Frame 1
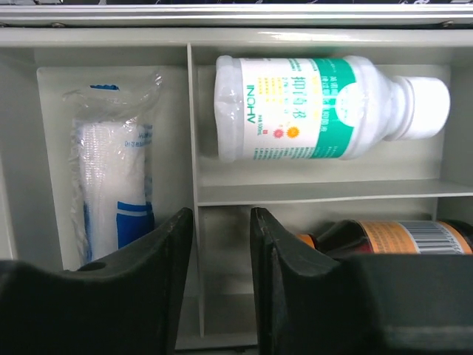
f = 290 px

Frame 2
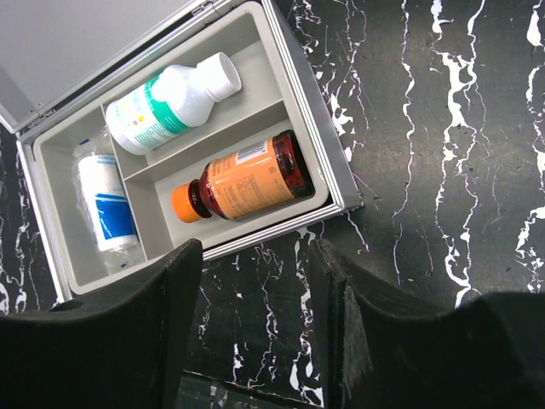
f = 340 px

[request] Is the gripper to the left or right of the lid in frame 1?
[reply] left
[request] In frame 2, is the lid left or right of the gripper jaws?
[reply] left
